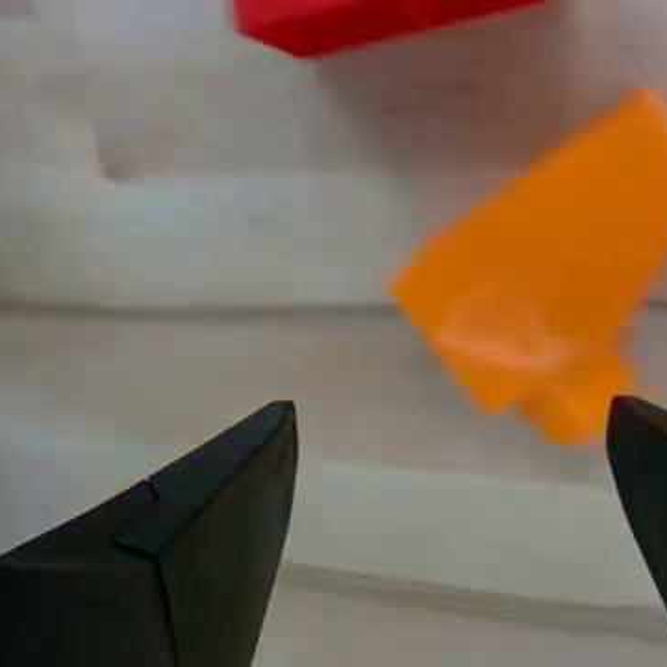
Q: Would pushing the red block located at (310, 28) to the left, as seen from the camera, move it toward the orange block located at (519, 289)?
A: no
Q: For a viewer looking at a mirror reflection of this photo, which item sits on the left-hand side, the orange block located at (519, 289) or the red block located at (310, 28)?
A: the orange block
